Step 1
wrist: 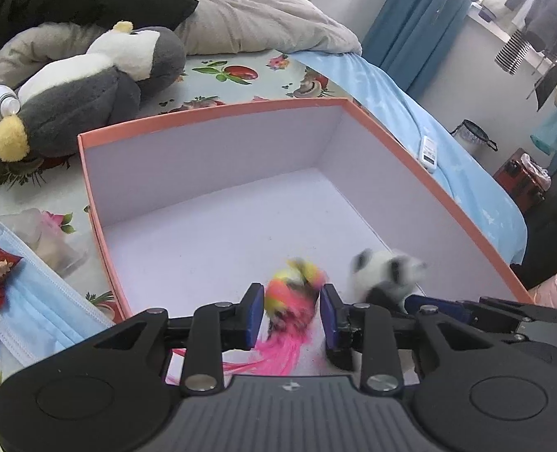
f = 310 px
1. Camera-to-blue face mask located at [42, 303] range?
Roughly 8.2 in.
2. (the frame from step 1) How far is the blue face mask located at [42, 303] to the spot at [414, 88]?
Roughly 96.0 in.
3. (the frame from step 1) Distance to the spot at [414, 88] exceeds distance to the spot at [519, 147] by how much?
Roughly 15.8 in.
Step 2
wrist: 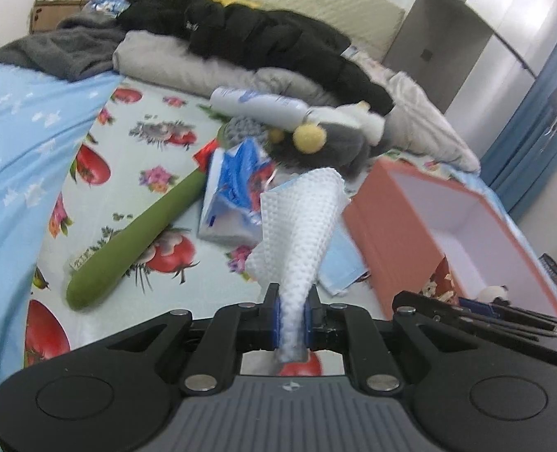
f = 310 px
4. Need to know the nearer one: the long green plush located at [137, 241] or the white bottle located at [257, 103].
The long green plush.
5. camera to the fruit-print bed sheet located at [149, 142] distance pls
Roughly 18.7 in.
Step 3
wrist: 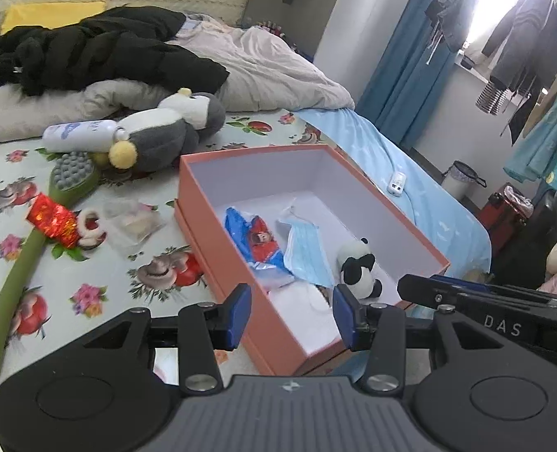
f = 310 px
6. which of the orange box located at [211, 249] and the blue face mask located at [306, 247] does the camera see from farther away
The blue face mask.
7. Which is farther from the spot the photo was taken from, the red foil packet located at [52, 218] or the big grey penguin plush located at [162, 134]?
The big grey penguin plush.
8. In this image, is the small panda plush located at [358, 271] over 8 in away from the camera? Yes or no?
Yes.
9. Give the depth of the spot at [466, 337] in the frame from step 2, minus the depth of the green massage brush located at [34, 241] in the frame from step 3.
-11.4 in.
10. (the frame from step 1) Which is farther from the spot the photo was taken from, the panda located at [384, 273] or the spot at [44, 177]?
The spot at [44, 177].
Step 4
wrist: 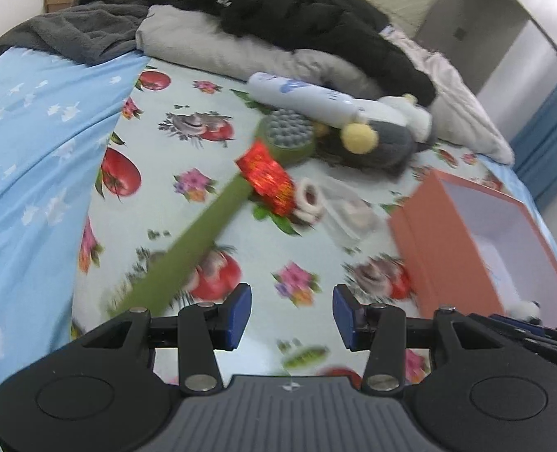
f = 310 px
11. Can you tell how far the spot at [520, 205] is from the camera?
Roughly 19.3 in.
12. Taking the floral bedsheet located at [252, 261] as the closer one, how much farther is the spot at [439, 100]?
Roughly 15.1 in.
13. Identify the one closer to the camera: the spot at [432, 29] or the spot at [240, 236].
The spot at [240, 236].
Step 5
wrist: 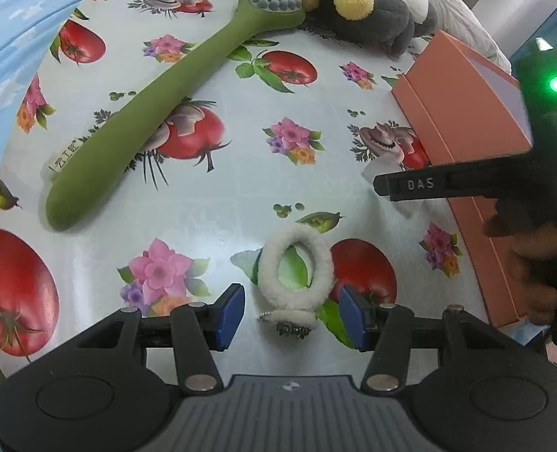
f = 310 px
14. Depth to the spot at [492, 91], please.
Roughly 9.6 in.
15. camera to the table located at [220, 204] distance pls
Roughly 8.8 in.
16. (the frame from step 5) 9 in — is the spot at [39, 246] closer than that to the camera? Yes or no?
Yes.
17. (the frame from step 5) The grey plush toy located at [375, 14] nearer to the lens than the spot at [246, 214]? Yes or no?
No.
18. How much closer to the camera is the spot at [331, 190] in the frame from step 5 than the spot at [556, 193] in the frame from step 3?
36.4 in.
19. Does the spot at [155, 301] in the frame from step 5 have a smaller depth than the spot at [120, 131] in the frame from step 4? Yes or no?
Yes.
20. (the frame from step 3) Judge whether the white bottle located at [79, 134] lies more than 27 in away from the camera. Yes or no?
No.
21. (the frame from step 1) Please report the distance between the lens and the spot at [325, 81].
Roughly 20.5 in.
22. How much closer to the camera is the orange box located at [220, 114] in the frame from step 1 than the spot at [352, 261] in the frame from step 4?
5.5 in.
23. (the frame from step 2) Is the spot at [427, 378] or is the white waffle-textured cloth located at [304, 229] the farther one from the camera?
The white waffle-textured cloth located at [304, 229].
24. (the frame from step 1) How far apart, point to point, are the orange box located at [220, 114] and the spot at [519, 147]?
Roughly 87.1 in.
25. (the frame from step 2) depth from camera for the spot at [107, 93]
Roughly 20.9 in.
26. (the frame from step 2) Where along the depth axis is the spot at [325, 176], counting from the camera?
Roughly 7.2 in.
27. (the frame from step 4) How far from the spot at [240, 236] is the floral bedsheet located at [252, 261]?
Roughly 1.4 in.
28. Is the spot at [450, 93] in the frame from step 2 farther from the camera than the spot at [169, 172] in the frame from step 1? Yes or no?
Yes.
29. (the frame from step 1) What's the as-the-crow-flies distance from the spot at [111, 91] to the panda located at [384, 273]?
Roughly 13.7 in.
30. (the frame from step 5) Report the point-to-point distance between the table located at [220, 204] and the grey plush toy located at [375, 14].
Roughly 14.0 in.
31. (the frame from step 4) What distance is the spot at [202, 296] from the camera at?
Roughly 12.1 in.
